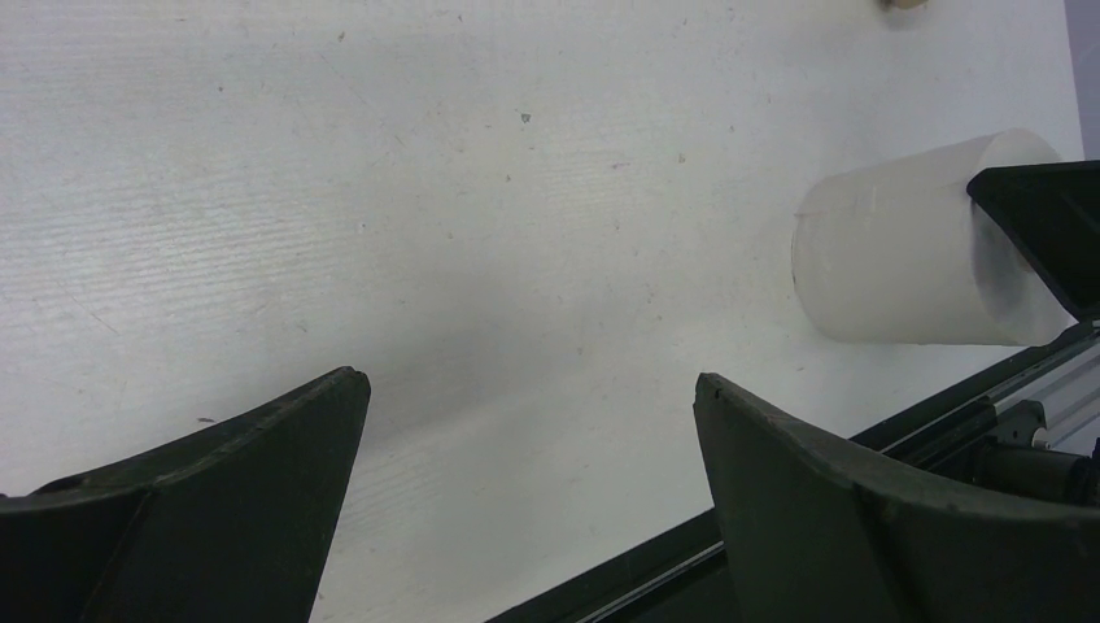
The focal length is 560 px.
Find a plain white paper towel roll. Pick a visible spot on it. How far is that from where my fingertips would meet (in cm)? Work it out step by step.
Where the fingertips would meet: pixel (527, 382), depth ≈ 14.9 cm
Plain white paper towel roll: pixel (915, 275), depth ≈ 28.4 cm
Forward = object depth − fingertip depth = 28.4 − 14.9 = 13.5 cm
Right of the fingertips ≈ 19.3 cm
Down from the fingertips ≈ -3.9 cm
Distance = √(forward² + right² + down²) = √(13.5² + 19.3² + (-3.9)²) = 23.9 cm
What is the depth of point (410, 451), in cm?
23.9
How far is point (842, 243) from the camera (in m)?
0.316
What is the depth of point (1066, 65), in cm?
50.7
